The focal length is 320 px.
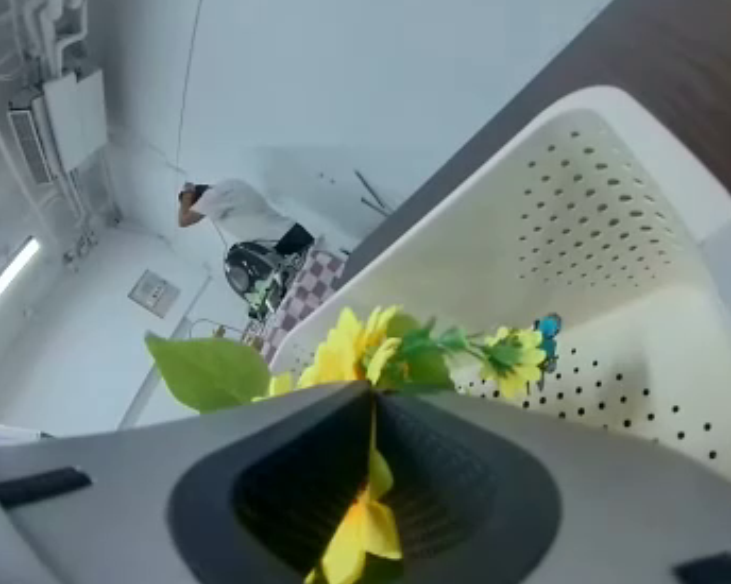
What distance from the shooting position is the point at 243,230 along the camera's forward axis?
2.035 m

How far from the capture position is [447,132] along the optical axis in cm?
160.9

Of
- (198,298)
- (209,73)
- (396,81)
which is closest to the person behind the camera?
(396,81)

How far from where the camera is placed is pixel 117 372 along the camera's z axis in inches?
130.92

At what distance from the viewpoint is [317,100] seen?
1.653 meters

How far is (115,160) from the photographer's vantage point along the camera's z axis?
8.956 ft

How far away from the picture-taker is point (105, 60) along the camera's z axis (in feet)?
5.533

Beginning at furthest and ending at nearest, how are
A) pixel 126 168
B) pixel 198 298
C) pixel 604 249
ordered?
1. pixel 198 298
2. pixel 126 168
3. pixel 604 249

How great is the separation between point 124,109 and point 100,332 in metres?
2.643

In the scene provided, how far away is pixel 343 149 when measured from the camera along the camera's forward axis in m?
1.918

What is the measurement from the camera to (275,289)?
1.786 metres

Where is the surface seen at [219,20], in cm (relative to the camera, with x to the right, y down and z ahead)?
(-86.2, -150.9, 131.9)

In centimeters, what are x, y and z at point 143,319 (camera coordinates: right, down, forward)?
(-276.0, 44.4, 362.3)

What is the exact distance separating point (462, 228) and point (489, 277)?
0.044 meters

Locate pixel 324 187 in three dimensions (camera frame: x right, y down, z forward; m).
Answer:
(-0.312, -0.765, 2.269)

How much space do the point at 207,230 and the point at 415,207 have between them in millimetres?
3277

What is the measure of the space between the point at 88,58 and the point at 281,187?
197.0 cm

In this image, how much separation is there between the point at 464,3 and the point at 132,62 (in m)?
2.340

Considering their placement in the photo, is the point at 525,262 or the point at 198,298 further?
the point at 198,298

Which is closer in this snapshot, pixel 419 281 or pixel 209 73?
pixel 419 281

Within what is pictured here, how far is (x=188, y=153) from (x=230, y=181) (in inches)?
30.63

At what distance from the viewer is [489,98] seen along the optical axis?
136.6 centimetres

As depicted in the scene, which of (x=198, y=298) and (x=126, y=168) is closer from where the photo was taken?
(x=126, y=168)
